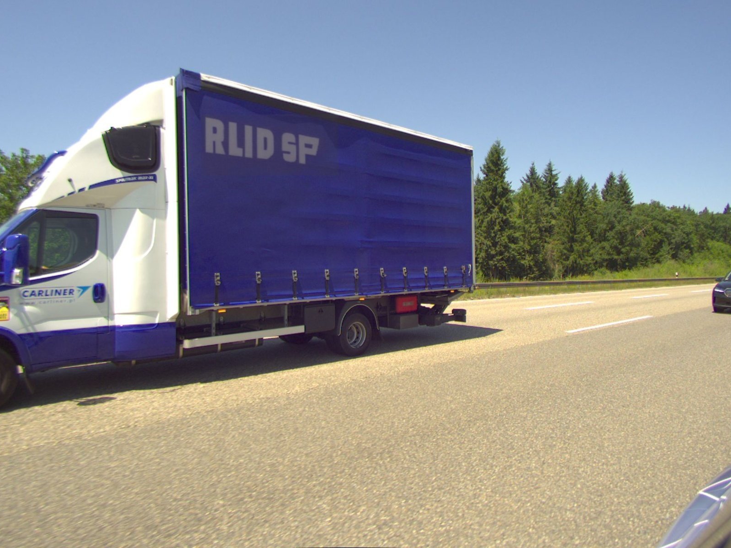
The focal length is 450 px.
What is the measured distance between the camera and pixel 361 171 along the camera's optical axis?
7.60 metres

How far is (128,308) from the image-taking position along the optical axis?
544 cm

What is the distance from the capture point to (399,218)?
8214mm

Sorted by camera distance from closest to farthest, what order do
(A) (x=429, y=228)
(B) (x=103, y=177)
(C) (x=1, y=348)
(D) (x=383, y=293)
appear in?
(C) (x=1, y=348), (B) (x=103, y=177), (D) (x=383, y=293), (A) (x=429, y=228)

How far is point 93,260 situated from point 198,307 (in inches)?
56.7

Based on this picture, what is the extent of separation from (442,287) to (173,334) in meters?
5.20

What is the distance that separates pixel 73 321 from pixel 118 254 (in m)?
0.89

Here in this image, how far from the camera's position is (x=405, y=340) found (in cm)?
944

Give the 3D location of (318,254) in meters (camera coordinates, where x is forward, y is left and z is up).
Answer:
(7.00, 0.73, 0.29)

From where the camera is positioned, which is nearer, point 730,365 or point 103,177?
point 103,177

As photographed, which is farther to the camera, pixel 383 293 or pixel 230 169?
pixel 383 293

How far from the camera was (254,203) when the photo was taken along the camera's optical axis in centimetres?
620

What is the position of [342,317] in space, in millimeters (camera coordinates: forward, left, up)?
(7387, 371, -684)

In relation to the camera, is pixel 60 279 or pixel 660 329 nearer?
pixel 60 279

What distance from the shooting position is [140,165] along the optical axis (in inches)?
215

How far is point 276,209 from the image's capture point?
21.2 feet

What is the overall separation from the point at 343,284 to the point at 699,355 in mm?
6250

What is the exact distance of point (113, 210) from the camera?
5.43 meters

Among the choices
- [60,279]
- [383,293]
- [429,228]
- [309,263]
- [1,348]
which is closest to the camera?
[1,348]

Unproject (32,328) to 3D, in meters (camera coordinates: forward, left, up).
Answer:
(4.73, 3.57, -0.56)

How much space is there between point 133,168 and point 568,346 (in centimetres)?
803

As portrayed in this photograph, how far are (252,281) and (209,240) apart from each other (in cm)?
79

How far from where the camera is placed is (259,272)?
20.6 ft
